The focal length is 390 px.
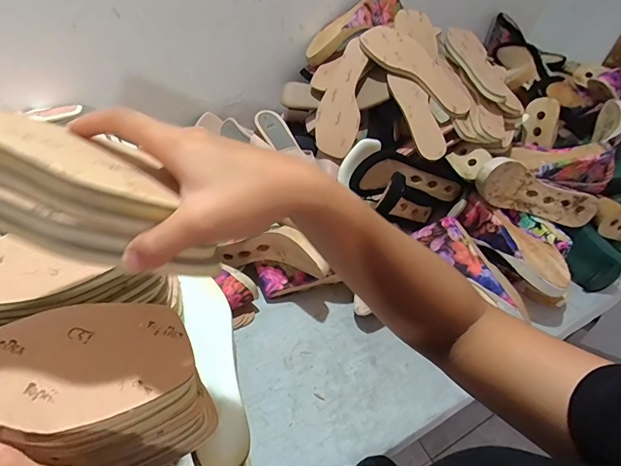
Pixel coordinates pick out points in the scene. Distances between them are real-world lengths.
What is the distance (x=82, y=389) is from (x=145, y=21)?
0.64 meters

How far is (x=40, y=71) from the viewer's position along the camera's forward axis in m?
0.64

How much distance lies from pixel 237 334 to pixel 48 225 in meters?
0.46

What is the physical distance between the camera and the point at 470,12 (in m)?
1.16

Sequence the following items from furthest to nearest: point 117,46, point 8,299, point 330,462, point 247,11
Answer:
point 247,11 > point 117,46 > point 330,462 > point 8,299

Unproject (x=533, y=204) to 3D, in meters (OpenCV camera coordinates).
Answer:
(0.401, -0.052, 0.706)

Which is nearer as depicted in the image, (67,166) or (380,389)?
(67,166)

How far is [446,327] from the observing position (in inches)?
12.16

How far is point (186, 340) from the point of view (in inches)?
10.54

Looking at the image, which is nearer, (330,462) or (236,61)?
(330,462)

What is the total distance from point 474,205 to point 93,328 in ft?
2.15

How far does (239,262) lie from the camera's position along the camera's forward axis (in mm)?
699

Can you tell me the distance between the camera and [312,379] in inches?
23.45

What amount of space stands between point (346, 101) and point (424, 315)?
55.5 centimetres

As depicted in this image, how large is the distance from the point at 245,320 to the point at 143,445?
1.183ft

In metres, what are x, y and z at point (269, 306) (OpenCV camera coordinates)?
(-0.070, 0.127, 0.680)

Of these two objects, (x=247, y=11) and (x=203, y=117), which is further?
(x=203, y=117)

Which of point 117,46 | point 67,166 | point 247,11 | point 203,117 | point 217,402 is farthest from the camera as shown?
point 203,117

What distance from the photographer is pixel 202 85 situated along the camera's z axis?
79.0 cm

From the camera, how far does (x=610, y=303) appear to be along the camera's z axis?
747 millimetres

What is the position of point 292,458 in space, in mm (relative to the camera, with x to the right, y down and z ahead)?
(-24, 298, 520)

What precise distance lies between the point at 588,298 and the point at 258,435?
65.4 centimetres

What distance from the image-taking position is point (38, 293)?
0.962 ft
